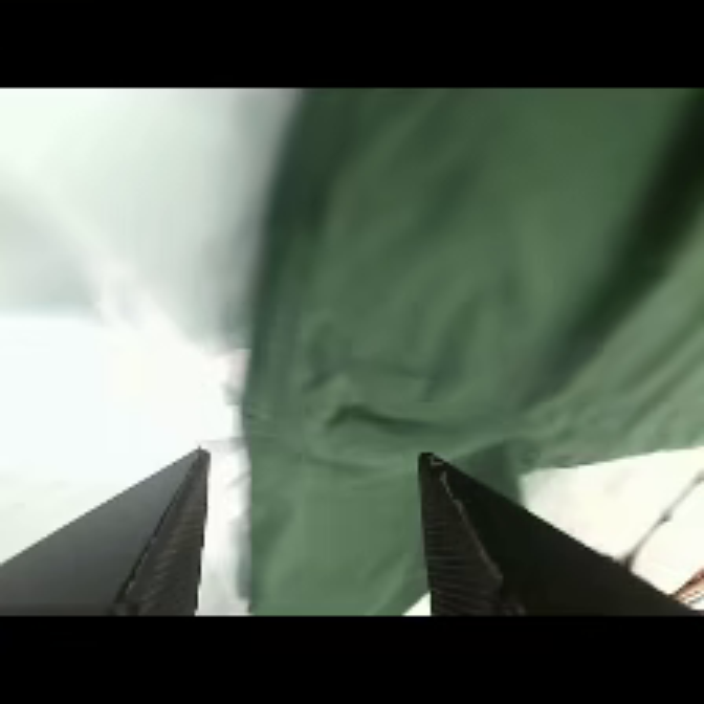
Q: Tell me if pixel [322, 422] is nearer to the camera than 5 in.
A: no
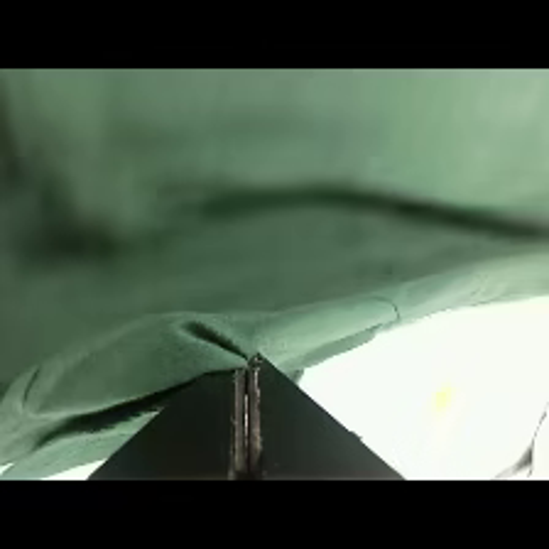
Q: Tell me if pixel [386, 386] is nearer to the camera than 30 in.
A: yes
